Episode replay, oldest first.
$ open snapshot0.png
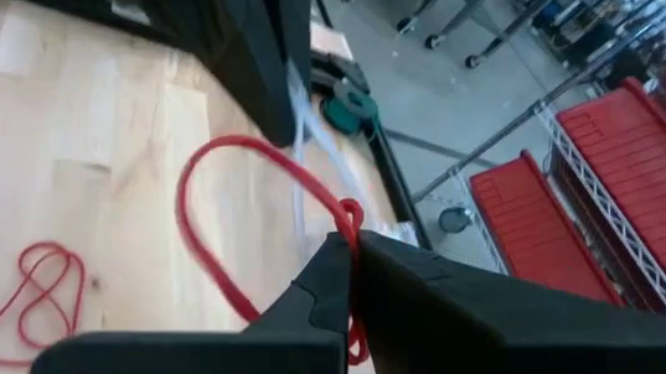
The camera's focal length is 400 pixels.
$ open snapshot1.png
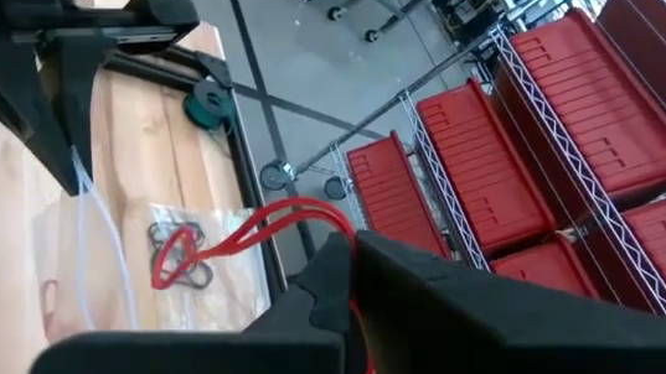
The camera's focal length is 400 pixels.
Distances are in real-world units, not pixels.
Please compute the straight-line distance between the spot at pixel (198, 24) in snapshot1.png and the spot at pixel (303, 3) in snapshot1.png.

The vector from the spot at pixel (198, 24) in snapshot1.png to the spot at pixel (303, 3) in snapshot1.png has a length of 120.7 inches.

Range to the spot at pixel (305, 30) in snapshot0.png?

The spot at pixel (305, 30) in snapshot0.png has a depth from the camera of 5.2 inches.

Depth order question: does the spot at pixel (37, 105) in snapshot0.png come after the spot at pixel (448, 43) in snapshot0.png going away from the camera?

No

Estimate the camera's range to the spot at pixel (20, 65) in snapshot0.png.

The camera sees the spot at pixel (20, 65) in snapshot0.png at a depth of 12.1 inches.

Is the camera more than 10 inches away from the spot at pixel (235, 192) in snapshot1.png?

Yes

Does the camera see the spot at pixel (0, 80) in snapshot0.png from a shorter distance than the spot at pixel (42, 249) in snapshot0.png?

No

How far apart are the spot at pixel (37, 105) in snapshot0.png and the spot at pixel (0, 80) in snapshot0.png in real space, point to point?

The actual distance between the spot at pixel (37, 105) in snapshot0.png and the spot at pixel (0, 80) in snapshot0.png is close to 1.2 inches.

